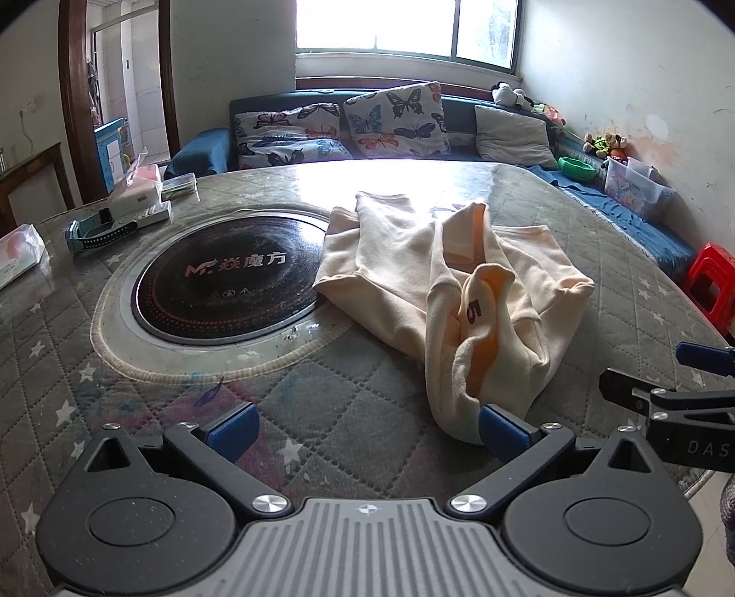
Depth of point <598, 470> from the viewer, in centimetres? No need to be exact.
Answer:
6 centimetres
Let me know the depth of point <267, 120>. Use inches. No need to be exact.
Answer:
61 inches
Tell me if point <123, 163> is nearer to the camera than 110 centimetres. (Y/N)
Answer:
N
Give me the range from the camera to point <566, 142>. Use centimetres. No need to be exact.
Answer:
192 centimetres
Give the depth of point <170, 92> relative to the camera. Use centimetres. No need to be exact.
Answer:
143 centimetres
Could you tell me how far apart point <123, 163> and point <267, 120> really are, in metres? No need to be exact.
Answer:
2.21 metres
